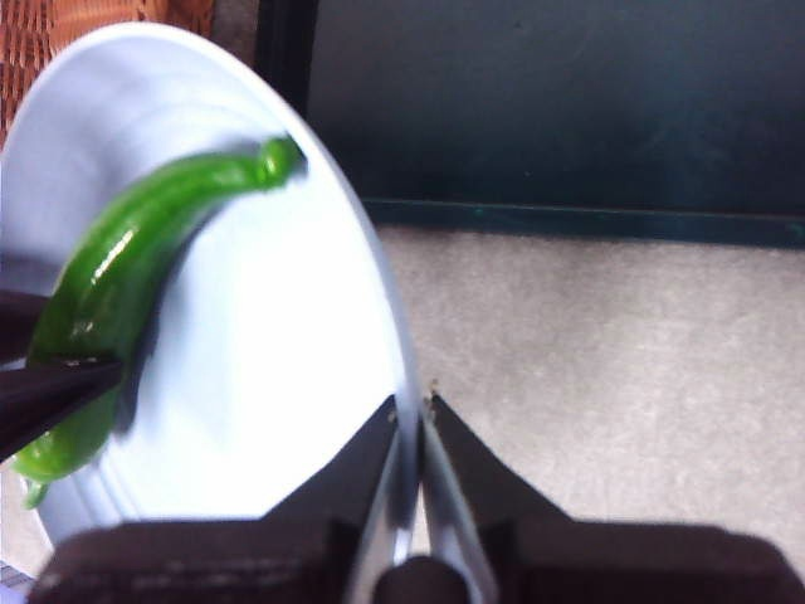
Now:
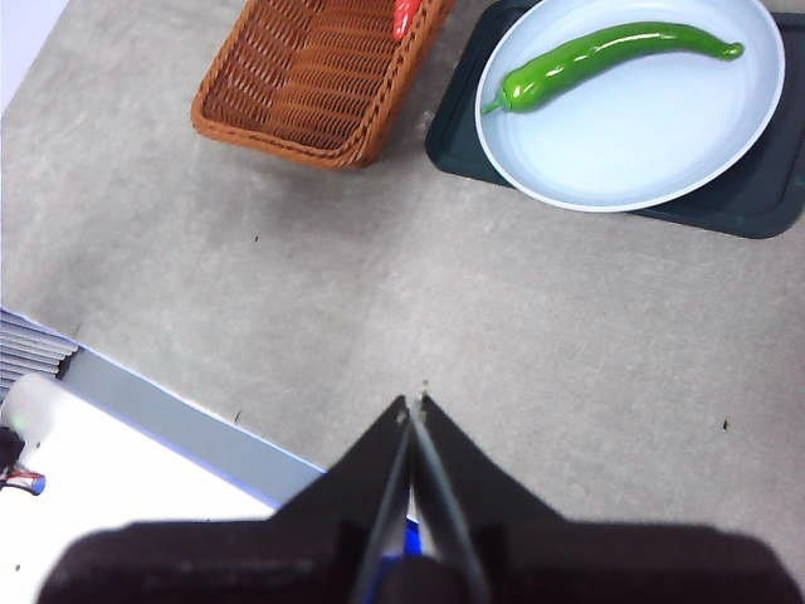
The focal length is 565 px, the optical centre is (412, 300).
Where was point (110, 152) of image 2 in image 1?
out of view
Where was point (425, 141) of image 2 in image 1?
hidden
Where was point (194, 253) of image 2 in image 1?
hidden
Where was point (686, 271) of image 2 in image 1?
[712, 336]
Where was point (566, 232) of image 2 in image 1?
[495, 291]
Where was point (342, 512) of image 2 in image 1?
on the gripper
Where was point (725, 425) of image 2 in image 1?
out of view
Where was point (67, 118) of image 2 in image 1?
out of view
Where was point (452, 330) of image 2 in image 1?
hidden
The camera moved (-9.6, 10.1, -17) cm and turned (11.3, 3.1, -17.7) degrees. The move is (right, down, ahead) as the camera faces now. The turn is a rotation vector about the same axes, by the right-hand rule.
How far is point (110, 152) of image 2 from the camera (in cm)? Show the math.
Same point in image 1: out of view, so can't triangulate
Estimated depth ≈ 63.7 cm
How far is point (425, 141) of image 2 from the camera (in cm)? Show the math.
Same point in image 1: hidden, so can't triangulate
Estimated depth ≈ 47.2 cm
